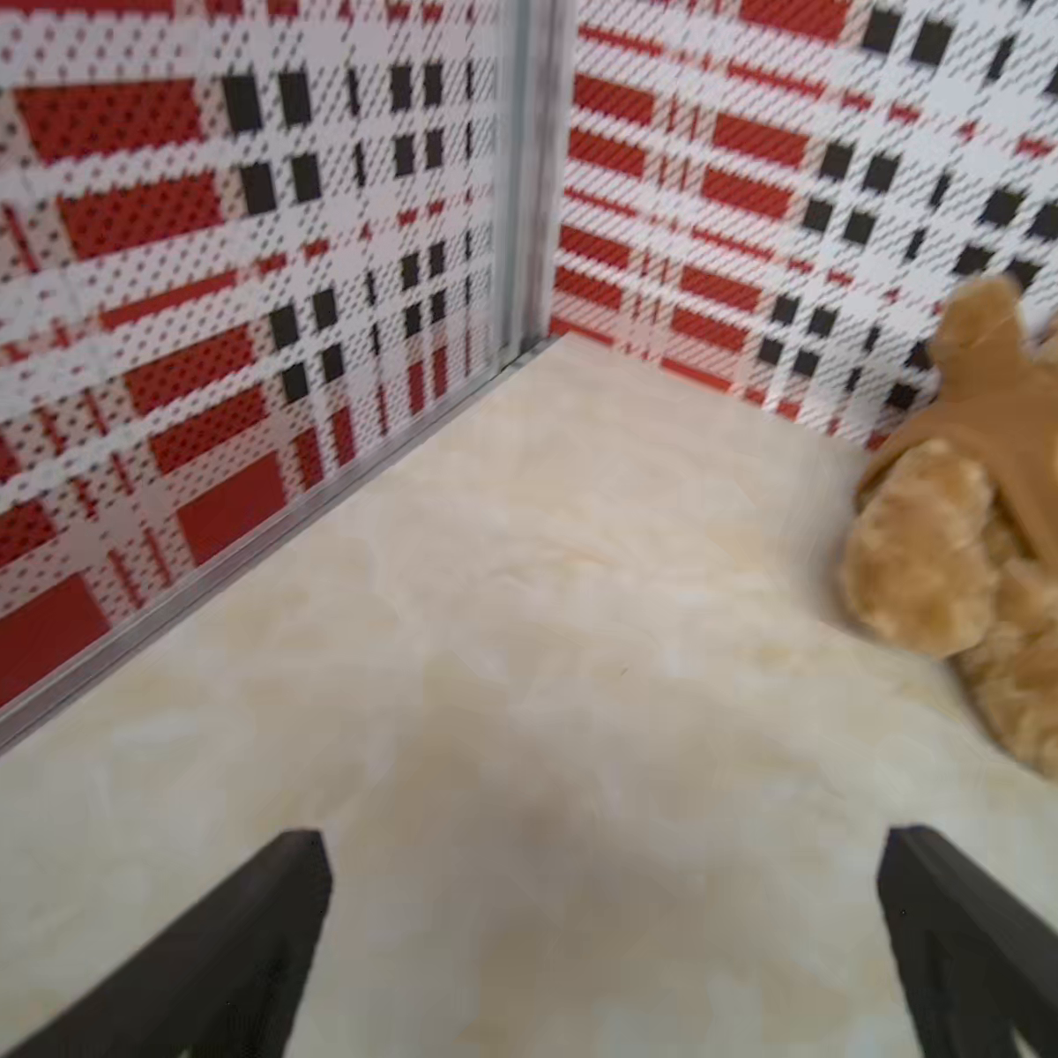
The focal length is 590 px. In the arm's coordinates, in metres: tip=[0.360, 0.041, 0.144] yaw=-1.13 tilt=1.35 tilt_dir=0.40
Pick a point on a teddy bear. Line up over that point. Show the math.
Teddy bear: at (1027, 568)
Where the gripper would land: below the image
Error right in the image ≈ 0.233 m
Error up in the image ≈ 0.172 m
Image right, in the arm's axes = (cos(yaw), sin(yaw)) = (cos(-1.13), sin(-1.13)) = (0.427, -0.904)
Image up, in the arm's axes = (-sin(yaw), cos(yaw)) = (0.904, 0.427)
Move = error right × image right + error up × image up = 0.233 × (0.427, -0.904) + 0.172 × (0.904, 0.427) = (0.255, -0.137) m
New position = tip + move = (0.360, 0.041) + (0.255, -0.137) = (0.615, -0.096) m
Length of the move = √(0.255² + (-0.137)²) = 0.289 m
Lined up before moving (within 0.02 m)? 0.289 ≥ 0.02, so no
